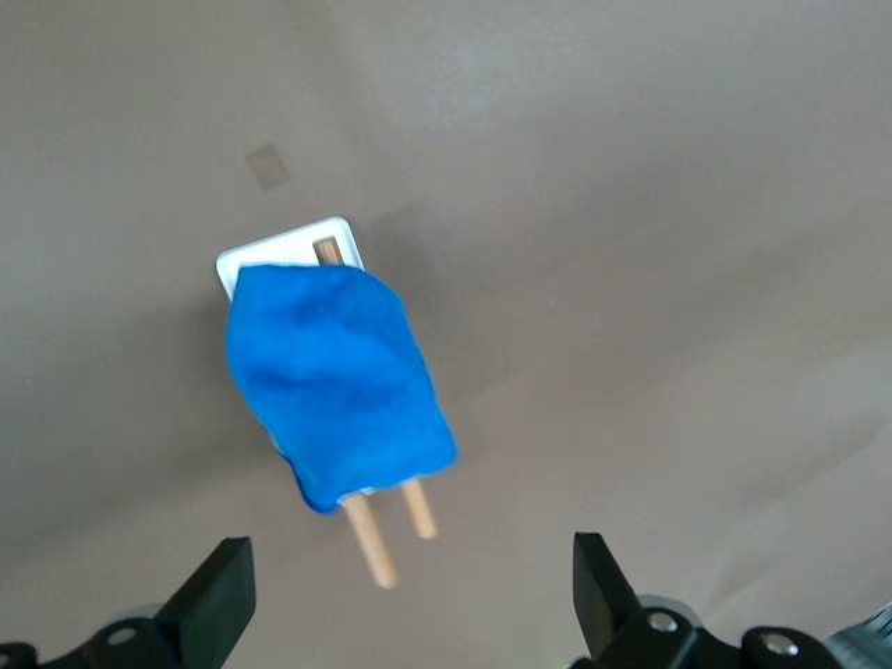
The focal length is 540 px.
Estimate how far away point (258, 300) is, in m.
0.295
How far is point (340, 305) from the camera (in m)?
0.313
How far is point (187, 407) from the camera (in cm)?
43.1
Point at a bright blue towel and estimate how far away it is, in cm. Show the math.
Location: (326, 363)
Edges: (289, 266), (372, 487)
Size in pixels = sqrt((372 - 289)^2 + (487 - 266)^2) = 236 px
Actual size: about 14.1 cm
Distance from the camera = focal length * actual size / size in pixels = 540 * 14.1 / 236 = 32.3 cm
